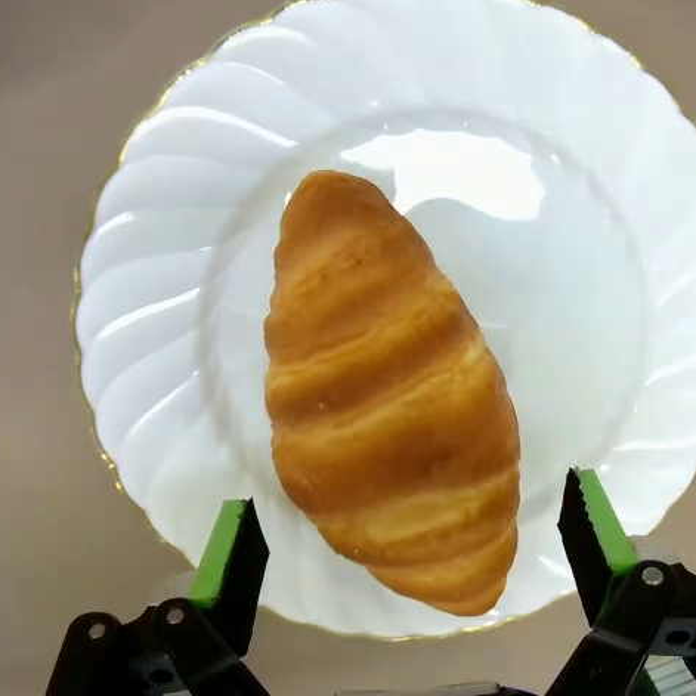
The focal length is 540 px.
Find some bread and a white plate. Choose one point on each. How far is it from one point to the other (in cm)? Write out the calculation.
Bread: at (389, 407), depth: about 12.9 cm
White plate: at (560, 186), depth: about 15.1 cm
Difference across the image: about 8.3 cm
Depth difference = 15.1 - 12.9 = 2.2 cm
Distance = sqrt(difference across the image^2 + depth difference^2) = sqrt(8.3^2 + 2.2^2) = 8.6 cm
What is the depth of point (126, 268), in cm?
14.7
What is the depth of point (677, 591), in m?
0.085
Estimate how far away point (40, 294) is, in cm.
15.9
